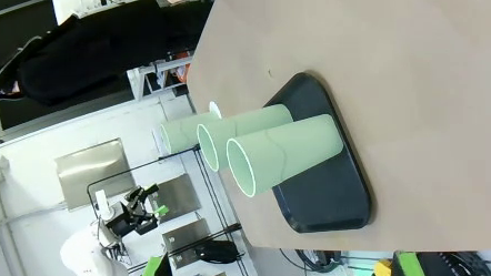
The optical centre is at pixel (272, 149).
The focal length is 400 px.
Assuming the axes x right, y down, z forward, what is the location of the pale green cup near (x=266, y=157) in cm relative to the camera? (-0.9, 0.8, 53.1)
